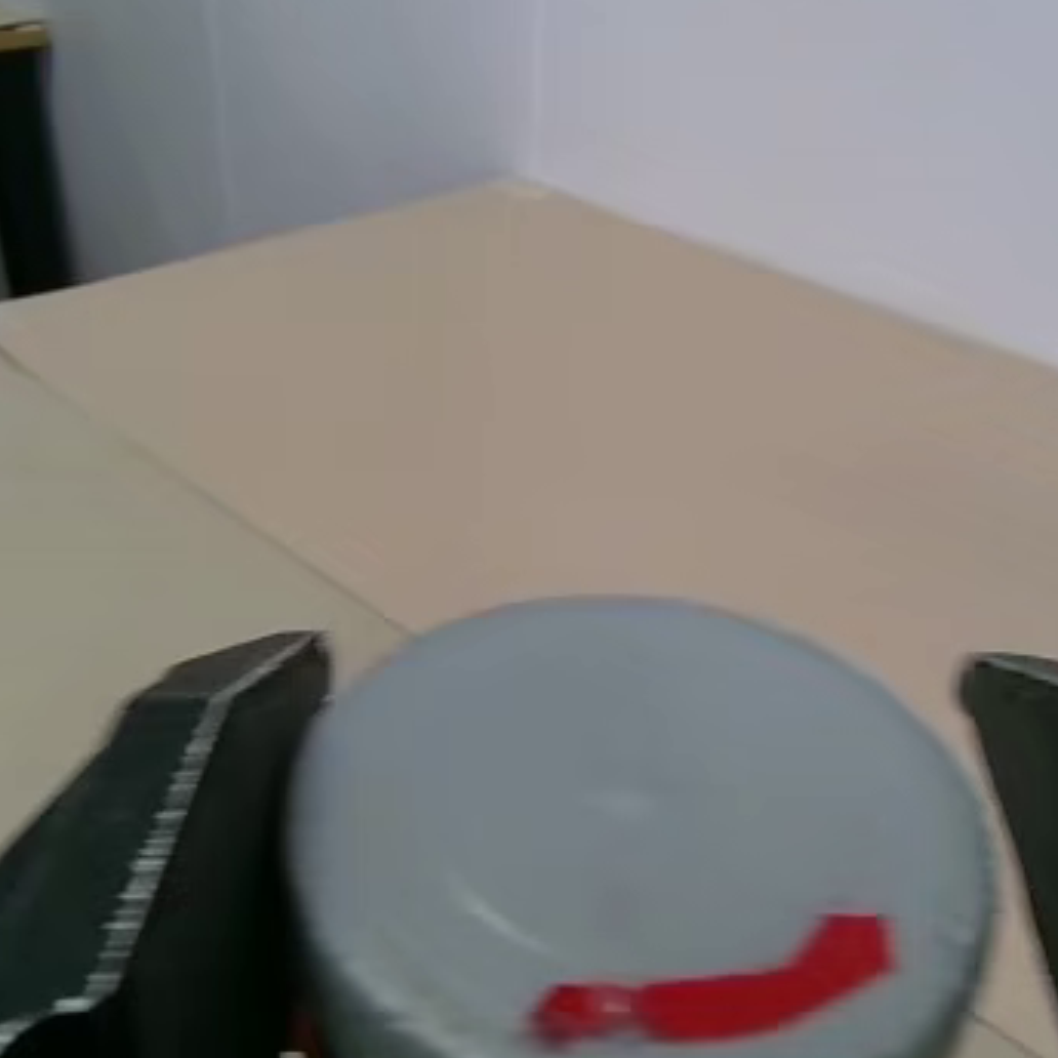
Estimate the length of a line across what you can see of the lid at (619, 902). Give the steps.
True span ≈ 4.2 cm
Opposite edges: (290, 823), (978, 988)
Span in the image = √((978 - 290)² + (988 - 823)²) = 708 px
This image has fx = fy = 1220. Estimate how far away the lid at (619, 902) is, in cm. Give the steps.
Depth = focal length × true span / span in the image = 1220 × 4.2 / 708 = 7.2 cm
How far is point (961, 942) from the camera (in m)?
0.07
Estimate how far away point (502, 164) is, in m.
0.85
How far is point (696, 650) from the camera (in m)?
0.09
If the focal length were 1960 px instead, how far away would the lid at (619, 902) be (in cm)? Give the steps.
Depth = focal length × true span / span in the image = 1960 × 4.2 / 708 = 11.6 cm
